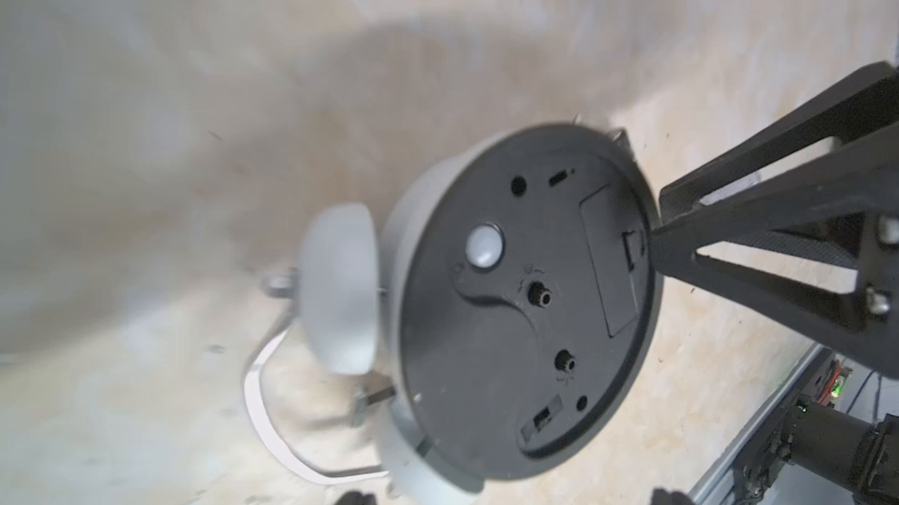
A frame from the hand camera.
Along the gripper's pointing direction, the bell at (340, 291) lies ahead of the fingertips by 2.3 cm.
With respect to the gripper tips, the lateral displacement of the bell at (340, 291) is 3.8 cm to the left.
